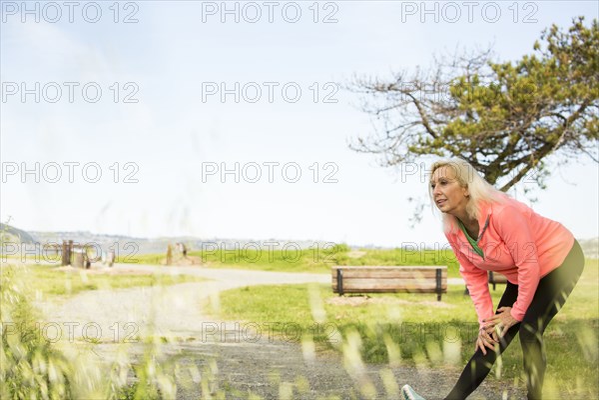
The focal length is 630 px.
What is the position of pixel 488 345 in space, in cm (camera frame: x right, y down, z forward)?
(130, 100, 431)

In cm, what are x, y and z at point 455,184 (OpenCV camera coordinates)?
(107, -11, 432)

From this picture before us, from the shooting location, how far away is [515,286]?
4648 millimetres

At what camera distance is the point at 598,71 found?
1019 cm

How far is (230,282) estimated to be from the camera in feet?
66.6

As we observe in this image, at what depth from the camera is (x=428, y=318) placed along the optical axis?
13.0 meters

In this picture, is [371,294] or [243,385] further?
[371,294]

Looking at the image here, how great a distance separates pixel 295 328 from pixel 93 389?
8518 mm

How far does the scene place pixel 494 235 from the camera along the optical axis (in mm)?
4238

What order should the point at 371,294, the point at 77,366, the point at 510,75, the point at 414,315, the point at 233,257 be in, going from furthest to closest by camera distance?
the point at 233,257
the point at 371,294
the point at 414,315
the point at 510,75
the point at 77,366

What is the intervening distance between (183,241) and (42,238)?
3.63ft

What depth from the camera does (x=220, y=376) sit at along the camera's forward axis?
7.13 metres

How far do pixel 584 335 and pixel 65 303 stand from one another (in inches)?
403

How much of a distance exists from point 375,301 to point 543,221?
38.8 feet

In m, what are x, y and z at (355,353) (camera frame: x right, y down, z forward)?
(0.66, 1.79, 7.33)

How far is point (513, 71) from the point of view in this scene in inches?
405

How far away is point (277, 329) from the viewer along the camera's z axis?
11.5m

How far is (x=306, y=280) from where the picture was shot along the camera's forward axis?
2250 centimetres

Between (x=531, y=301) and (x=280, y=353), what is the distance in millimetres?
5271

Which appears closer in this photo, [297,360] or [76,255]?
[297,360]

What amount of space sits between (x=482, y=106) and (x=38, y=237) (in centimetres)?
775

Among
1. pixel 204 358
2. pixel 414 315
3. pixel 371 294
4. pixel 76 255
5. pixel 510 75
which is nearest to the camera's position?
pixel 204 358

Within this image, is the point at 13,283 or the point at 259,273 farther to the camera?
the point at 259,273
